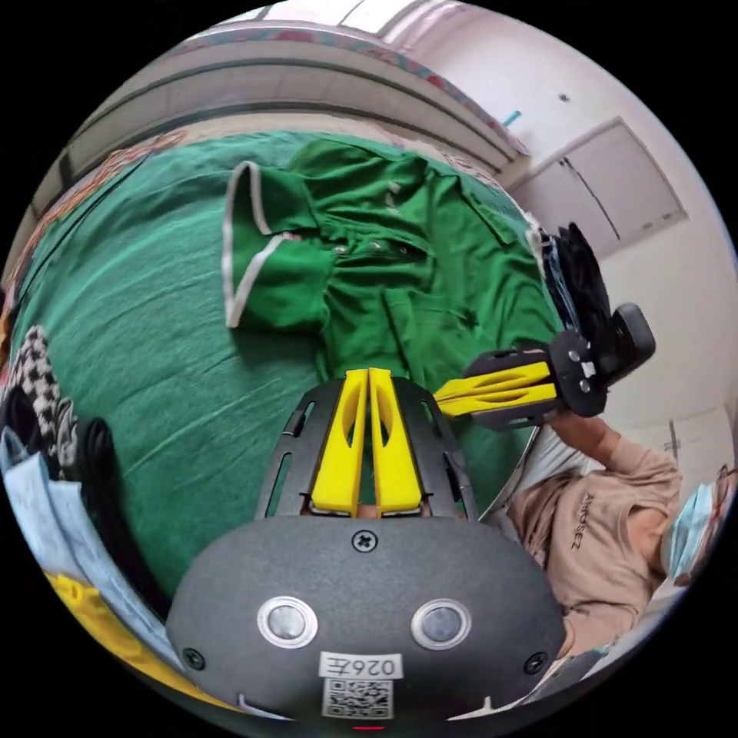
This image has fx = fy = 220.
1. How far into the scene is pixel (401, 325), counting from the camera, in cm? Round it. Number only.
26
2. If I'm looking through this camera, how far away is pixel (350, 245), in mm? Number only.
246
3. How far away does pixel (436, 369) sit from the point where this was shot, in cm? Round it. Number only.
28
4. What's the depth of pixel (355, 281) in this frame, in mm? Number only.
246
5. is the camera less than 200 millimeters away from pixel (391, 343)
no
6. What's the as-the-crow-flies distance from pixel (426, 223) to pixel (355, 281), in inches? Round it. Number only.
9
